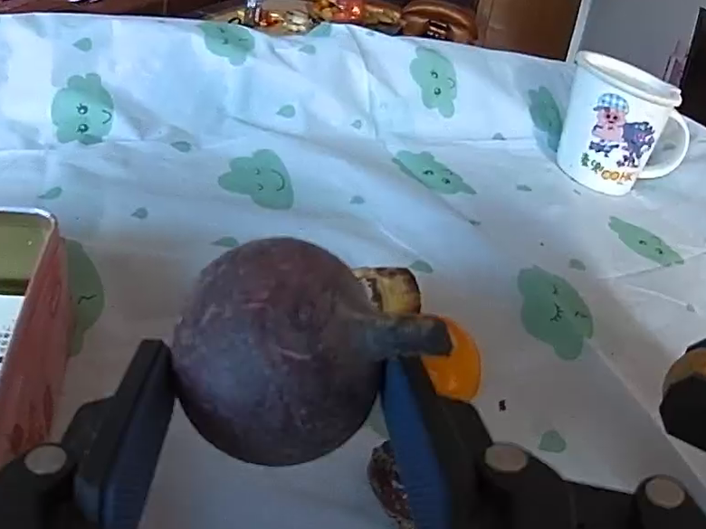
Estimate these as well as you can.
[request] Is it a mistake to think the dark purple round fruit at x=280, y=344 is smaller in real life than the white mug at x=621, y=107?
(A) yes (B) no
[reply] (B) no
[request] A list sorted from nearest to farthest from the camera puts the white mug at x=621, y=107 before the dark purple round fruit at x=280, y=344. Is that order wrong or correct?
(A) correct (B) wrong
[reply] (B) wrong
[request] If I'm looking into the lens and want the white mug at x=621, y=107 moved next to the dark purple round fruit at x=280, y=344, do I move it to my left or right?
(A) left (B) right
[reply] (B) right
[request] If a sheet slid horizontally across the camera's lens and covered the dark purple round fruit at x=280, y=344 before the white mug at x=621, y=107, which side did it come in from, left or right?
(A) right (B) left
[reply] (B) left
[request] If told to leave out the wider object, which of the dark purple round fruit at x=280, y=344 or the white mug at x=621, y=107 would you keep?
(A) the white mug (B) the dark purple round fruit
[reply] (B) the dark purple round fruit
